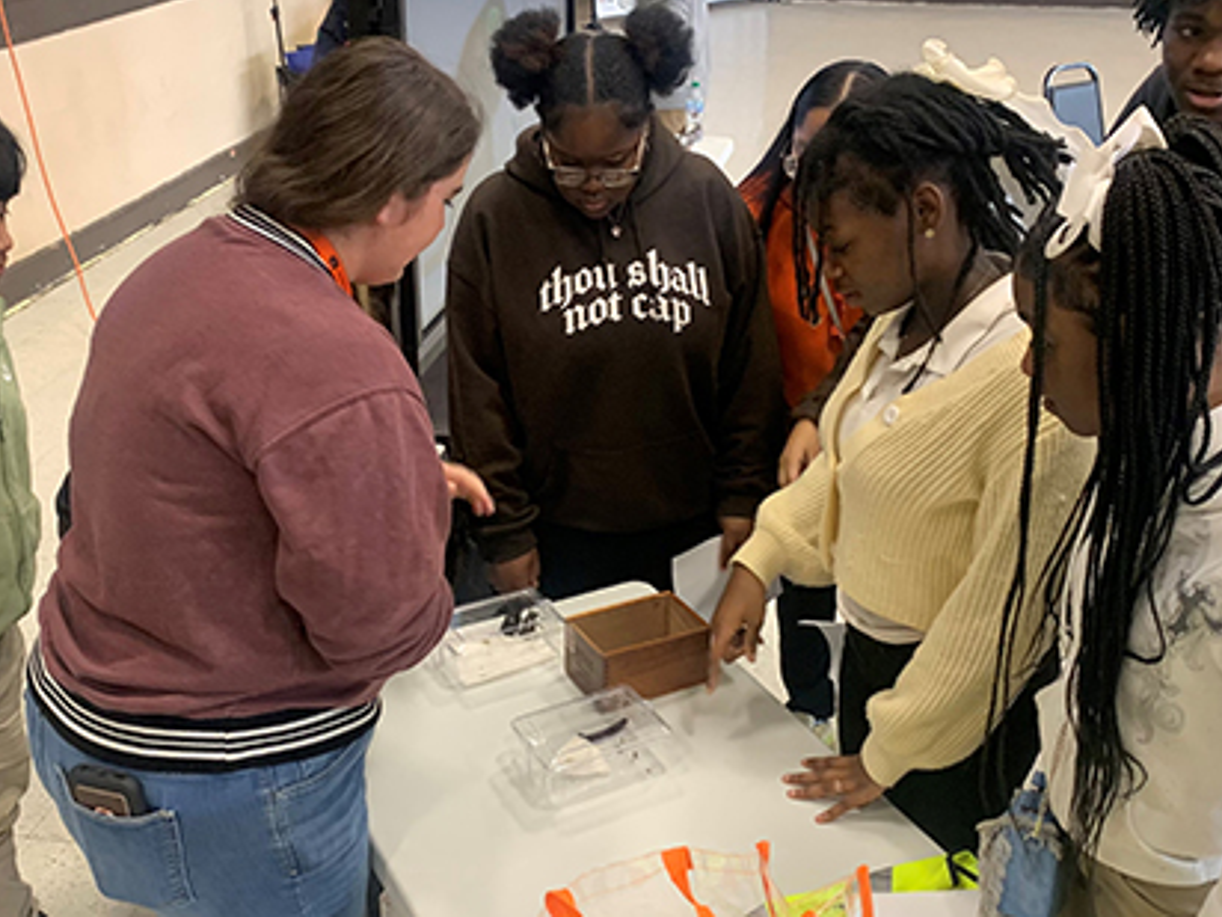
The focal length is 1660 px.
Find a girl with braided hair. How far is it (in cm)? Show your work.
Location: (915, 461)
Endpoints: (915, 823), (920, 75)
Size in pixels = √((920 - 915)² + (823 - 75)²) = 748 px
True size ≈ 85.0 cm
Depth = focal length × true size / size in pixels = 1660 × 85.0 / 748 = 188.6 cm
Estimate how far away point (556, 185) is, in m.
2.319
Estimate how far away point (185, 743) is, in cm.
167.5
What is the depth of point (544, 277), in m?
2.327
